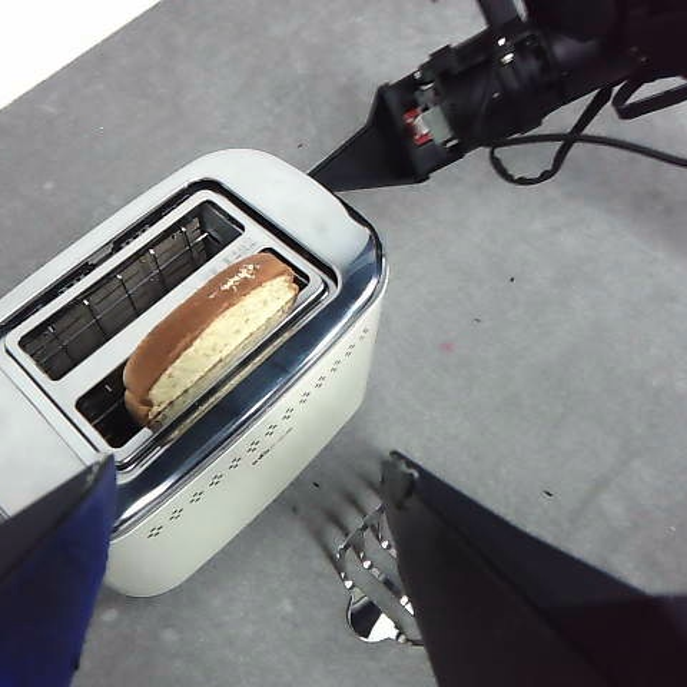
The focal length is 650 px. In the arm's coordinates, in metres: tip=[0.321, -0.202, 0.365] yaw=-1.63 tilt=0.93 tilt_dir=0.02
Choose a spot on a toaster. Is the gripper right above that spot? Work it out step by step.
Toaster: at (231, 435)
Where the gripper would land: (310, 673)
Gap right in the image ≈ -0.029 m
Gap up in the image ≈ 0.087 m
Image right, in the arm's axes = (cos(yaw), sin(yaw)) = (cos(-1.63), sin(-1.63)) = (-0.059, -0.998)
Image up, in the arm's axes = (-sin(yaw), cos(yaw)) = (0.998, -0.059)
Move = gap right * image right + gap up * image up = -0.029 * (-0.059, -0.998) + 0.087 * (0.998, -0.059) = (0.089, 0.024) m
New position = tip + move = (0.321, -0.202) + (0.089, 0.024) = (0.410, -0.178) m
Distance to move = sqrt(0.089^2 + 0.024^2) = 0.092 m
Lined up (within 0.02 m)? 0.092 >= 0.02, so no
